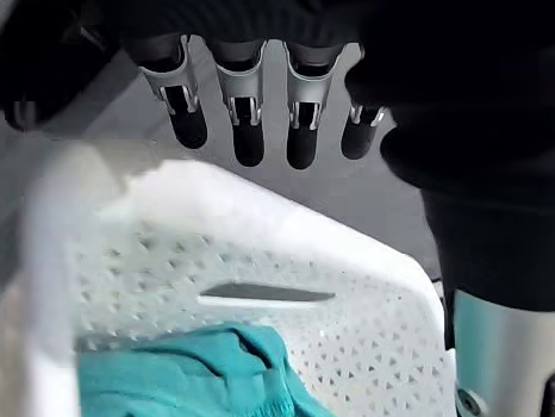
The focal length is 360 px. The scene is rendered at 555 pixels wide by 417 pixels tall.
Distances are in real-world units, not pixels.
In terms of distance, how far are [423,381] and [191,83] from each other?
8.25 inches

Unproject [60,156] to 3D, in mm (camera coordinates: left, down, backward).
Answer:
(48, -12, -87)

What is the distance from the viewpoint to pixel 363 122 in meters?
0.142

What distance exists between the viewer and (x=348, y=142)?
0.157 meters

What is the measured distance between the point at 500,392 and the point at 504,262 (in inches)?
1.52

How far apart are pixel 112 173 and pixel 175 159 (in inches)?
0.59

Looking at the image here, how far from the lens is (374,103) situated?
0.068m

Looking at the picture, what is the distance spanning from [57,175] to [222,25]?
4.7 cm

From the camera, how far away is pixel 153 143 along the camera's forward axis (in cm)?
9.5

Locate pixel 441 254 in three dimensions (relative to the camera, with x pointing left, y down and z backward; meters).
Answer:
(-0.035, 0.010, -0.074)

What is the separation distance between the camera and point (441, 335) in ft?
0.686

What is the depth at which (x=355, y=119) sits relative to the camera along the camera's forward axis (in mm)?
144

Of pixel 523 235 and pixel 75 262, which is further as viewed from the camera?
pixel 75 262

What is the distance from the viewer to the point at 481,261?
0.065 metres

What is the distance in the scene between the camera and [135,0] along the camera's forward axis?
0.071m

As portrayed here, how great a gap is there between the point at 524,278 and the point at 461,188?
0.068 feet

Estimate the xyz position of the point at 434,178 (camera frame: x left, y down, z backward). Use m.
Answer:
(-0.028, -0.005, -0.062)

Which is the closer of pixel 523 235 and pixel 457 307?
pixel 523 235

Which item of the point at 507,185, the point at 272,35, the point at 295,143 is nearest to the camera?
the point at 507,185

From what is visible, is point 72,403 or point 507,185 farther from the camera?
point 72,403

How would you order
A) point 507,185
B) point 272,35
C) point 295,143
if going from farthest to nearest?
point 295,143 → point 272,35 → point 507,185

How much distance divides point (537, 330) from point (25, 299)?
0.107 meters

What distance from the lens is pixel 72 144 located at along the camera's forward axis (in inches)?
3.49
